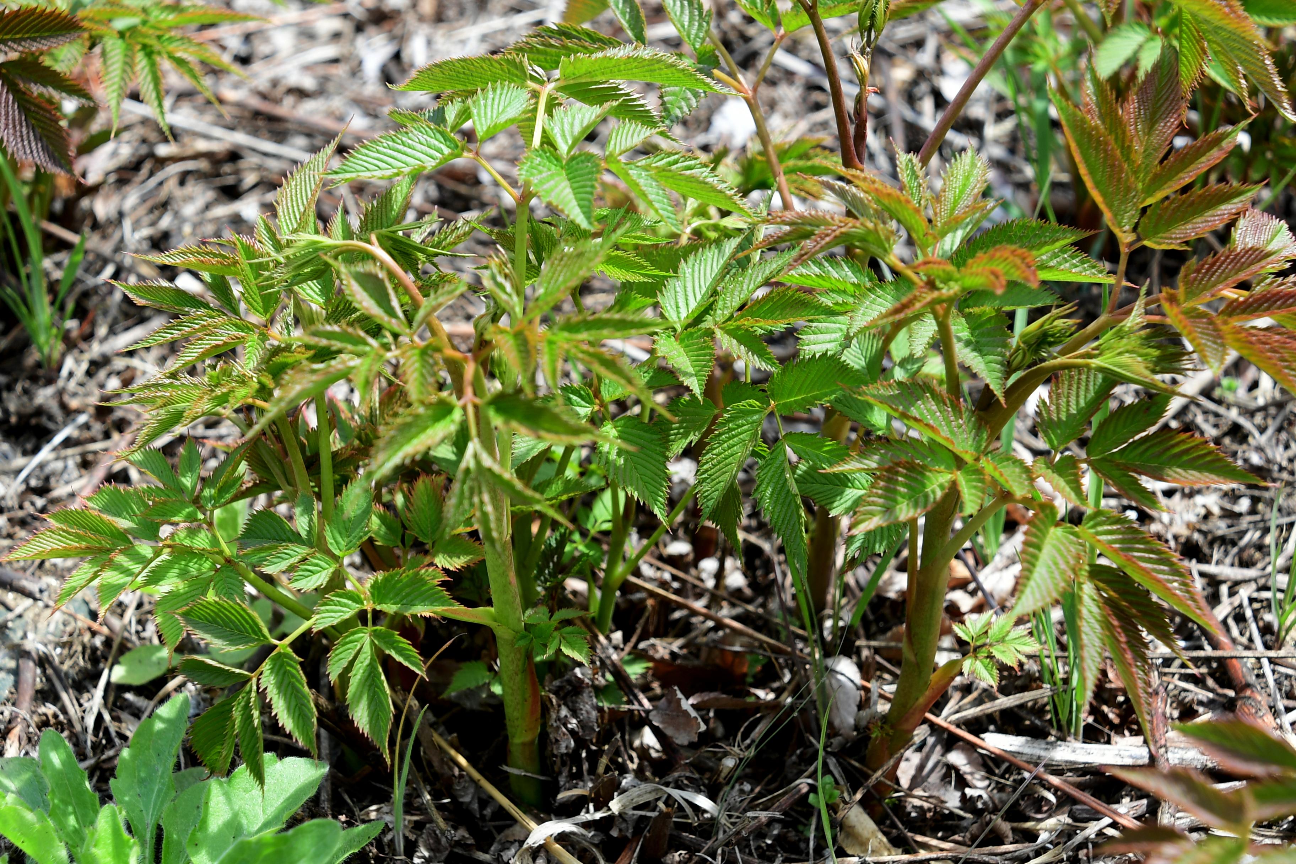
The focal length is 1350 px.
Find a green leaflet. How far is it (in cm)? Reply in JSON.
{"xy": [634, 69], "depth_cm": 47.3}
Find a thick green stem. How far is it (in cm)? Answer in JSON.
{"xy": [506, 609], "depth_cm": 49.5}
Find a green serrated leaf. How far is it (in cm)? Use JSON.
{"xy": [729, 451], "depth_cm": 49.2}
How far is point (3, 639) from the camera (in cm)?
63.0
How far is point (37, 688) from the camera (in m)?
0.620
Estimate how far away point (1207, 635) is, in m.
0.636
